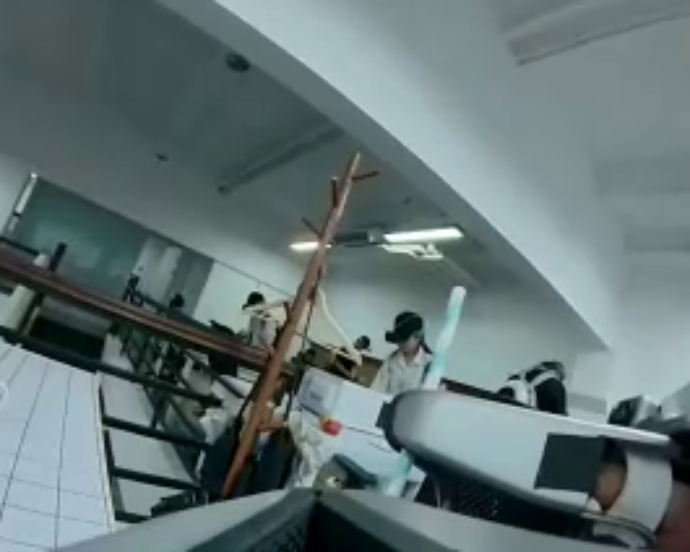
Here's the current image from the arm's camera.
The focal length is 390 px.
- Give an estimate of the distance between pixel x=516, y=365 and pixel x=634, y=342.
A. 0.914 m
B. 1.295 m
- B
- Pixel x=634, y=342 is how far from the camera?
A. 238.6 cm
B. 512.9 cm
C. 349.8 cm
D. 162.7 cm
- C
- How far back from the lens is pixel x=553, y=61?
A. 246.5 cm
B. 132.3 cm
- A
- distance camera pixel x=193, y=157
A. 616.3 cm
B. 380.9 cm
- A
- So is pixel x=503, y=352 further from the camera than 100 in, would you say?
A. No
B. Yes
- B
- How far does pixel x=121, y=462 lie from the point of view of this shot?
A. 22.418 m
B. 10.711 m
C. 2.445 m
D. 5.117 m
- C
